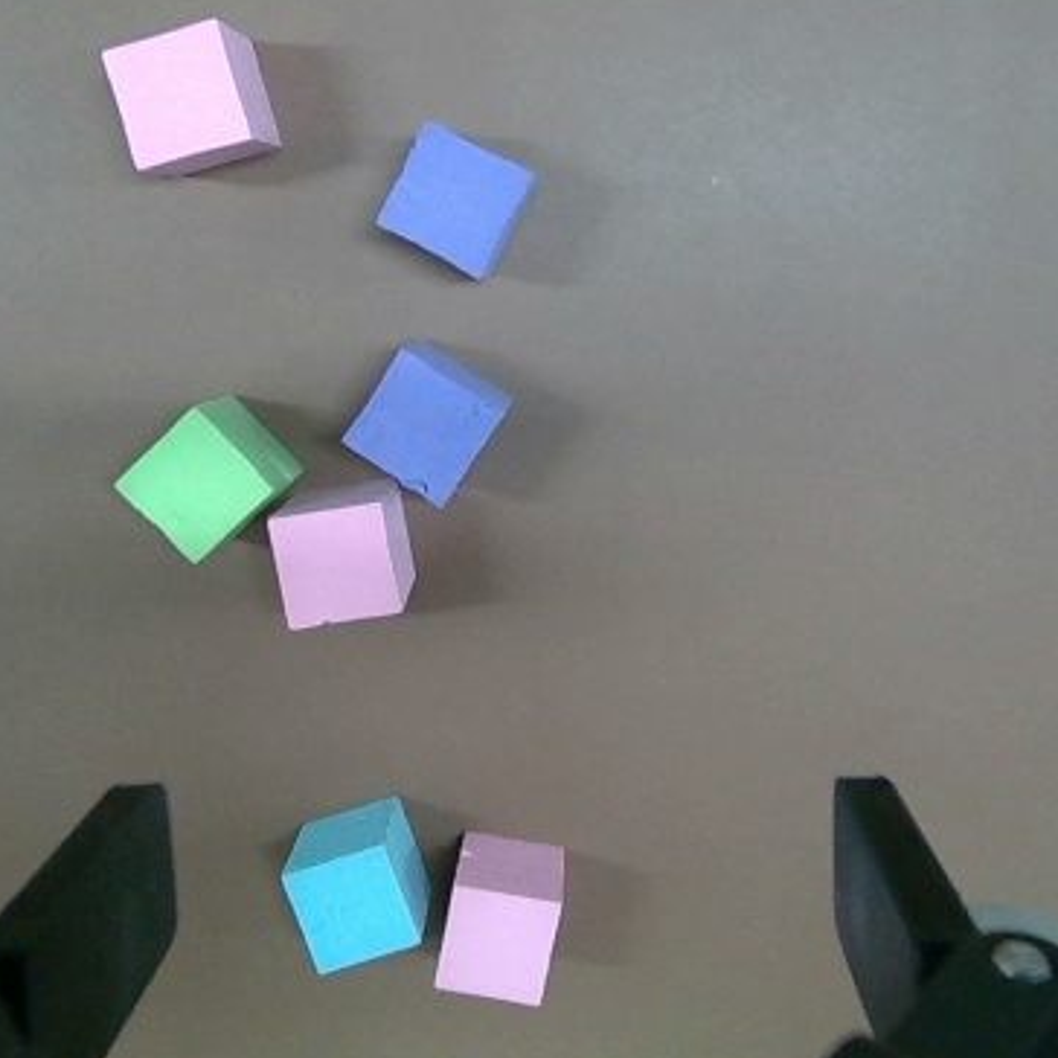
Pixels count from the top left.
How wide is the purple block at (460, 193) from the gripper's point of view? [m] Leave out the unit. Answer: 0.062
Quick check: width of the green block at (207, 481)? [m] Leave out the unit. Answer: 0.074
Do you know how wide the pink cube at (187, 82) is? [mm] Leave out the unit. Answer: 71
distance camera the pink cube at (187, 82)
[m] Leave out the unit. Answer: 0.546
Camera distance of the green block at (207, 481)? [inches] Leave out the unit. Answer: 22.6
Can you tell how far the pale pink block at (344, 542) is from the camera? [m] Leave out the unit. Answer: 0.572
